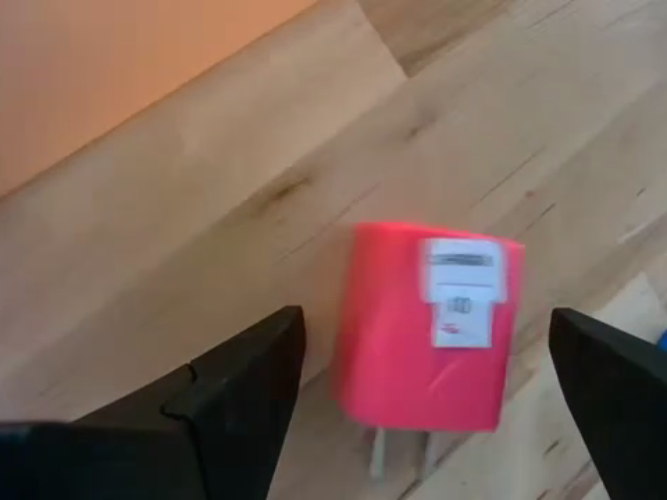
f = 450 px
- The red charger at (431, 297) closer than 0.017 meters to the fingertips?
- No
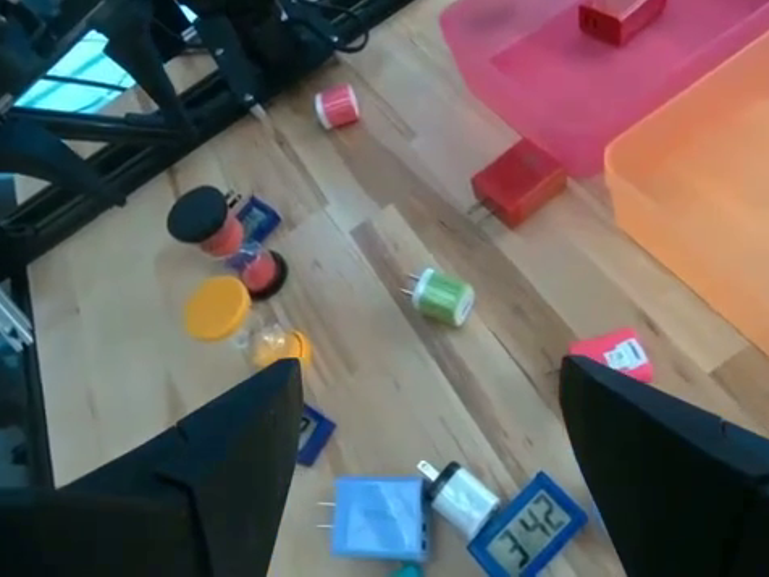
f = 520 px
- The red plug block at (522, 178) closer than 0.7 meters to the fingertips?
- Yes
